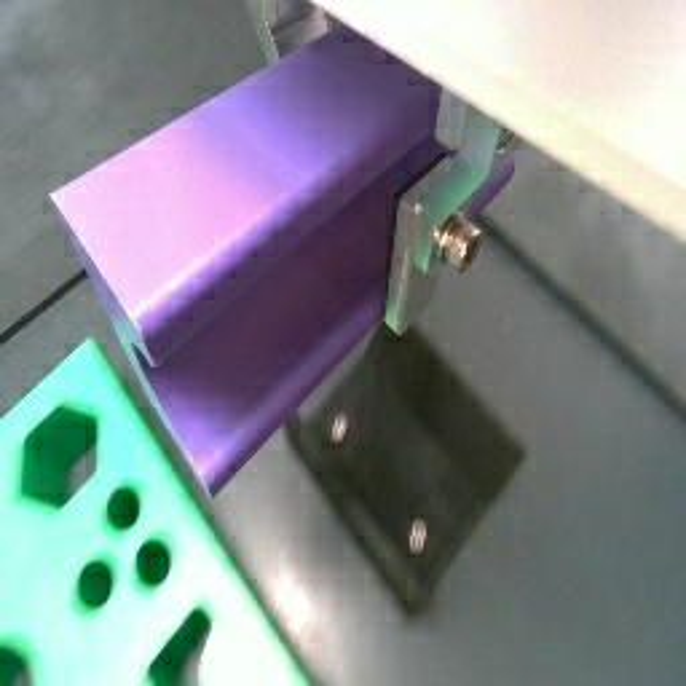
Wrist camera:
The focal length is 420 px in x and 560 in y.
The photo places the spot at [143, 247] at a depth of 8.8cm.
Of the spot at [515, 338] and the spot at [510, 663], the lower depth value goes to the spot at [510, 663].
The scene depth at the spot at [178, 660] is 24.3cm.
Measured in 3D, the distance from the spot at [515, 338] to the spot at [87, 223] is 31.2cm.
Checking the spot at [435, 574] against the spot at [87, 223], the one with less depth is the spot at [87, 223].
